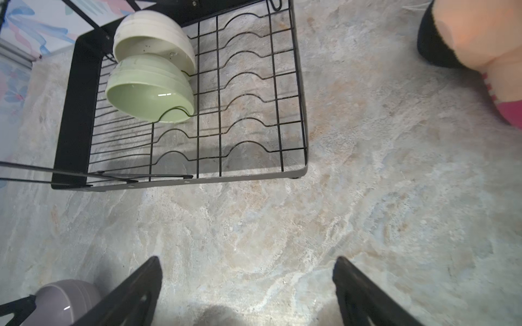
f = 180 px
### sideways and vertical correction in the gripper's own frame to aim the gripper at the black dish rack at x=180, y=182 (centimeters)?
Aligning the claw with the black dish rack at x=180, y=182 in the gripper's frame takes 11.6 centimetres left and 7.4 centimetres down.

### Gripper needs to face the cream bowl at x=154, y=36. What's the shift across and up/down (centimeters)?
13.0 centimetres left and 12.0 centimetres up in the gripper frame.

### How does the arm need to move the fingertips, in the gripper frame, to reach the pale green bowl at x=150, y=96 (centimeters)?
Approximately 16.5 centimetres left, 4.6 centimetres up and 25.0 centimetres forward.

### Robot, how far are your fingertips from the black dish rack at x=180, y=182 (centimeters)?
The fingertips are 23.9 centimetres from the black dish rack at x=180, y=182.

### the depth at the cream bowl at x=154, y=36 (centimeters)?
24.4 centimetres or so.

